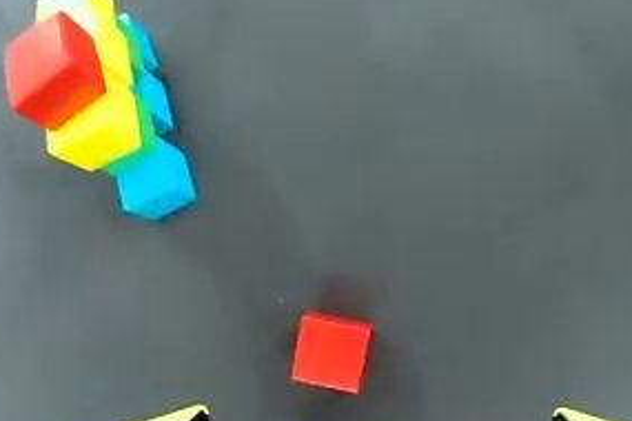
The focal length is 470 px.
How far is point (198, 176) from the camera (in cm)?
24.1
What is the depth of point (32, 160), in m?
0.246
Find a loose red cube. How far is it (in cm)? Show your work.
Location: (329, 351)
Edges: (296, 346), (368, 359)
Size in the image = sqrt((368 - 296)^2 + (359 - 346)^2) = 73 px
Physical size: about 3.3 cm
Depth = focal length * physical size / size in the image = 470 * 3.3 / 73 = 21.2 cm
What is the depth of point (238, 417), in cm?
22.9
